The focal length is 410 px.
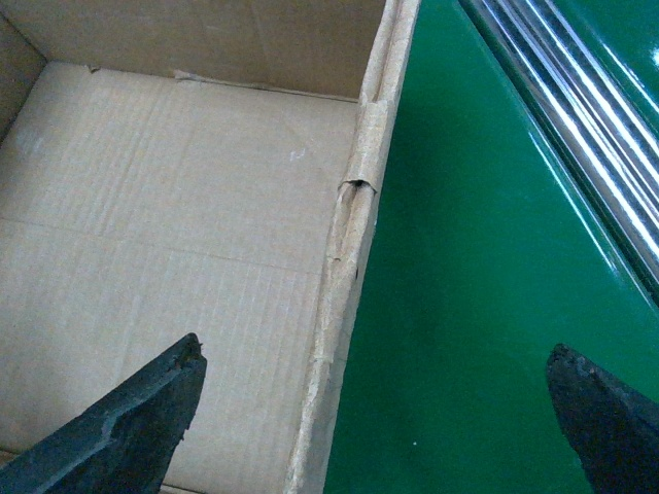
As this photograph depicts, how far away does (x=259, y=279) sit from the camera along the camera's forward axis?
28.8 cm

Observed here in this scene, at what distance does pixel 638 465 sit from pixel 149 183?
1.071 feet

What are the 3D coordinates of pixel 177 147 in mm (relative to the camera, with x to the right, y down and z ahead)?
(-126, -86, 325)

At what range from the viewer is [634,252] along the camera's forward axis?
0.308m

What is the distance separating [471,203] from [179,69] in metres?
0.260

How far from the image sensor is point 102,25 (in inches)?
12.01

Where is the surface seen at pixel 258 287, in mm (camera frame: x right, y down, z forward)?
(-54, 22, 286)

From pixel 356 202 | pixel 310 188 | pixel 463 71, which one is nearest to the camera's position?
pixel 356 202

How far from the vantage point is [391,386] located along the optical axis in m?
0.278

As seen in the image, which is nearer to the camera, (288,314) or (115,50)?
(288,314)

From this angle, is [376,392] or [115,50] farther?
[115,50]

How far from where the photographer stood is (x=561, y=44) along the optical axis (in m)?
0.368

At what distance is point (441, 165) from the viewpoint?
331 mm

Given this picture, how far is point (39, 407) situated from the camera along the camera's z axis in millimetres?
267

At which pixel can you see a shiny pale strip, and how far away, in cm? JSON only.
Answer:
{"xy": [577, 93], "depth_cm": 35.2}

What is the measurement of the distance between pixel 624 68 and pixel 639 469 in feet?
1.333

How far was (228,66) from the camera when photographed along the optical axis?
12.65 inches

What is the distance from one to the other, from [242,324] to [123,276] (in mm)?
95
